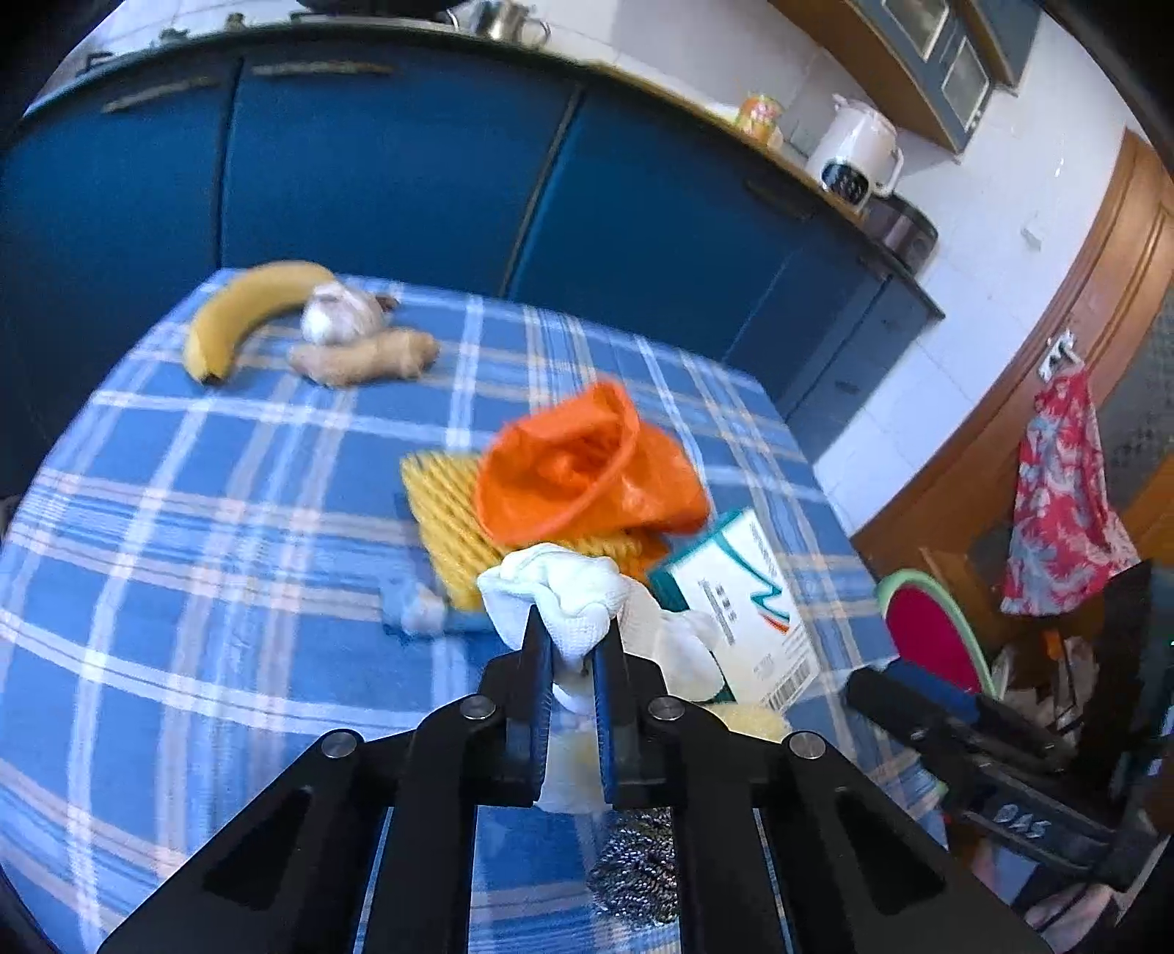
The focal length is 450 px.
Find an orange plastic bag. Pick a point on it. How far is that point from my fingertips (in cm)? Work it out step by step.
Where the fingertips would meet: at (576, 619), depth ≈ 13.1 cm
Orange plastic bag: at (577, 468), depth ≈ 16.7 cm
Forward = object depth - fingertip depth = 16.7 - 13.1 = 3.6 cm
Right of the fingertips ≈ 0.0 cm
Down from the fingertips ≈ -4.7 cm
Total distance = √(forward² + right² + down²) = √(3.6² + 0.0² + (-4.7)²) = 5.9 cm
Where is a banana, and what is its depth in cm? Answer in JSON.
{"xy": [271, 289], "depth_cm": 23.0}
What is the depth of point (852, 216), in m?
0.596
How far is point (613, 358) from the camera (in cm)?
35.3
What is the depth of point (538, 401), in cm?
27.9
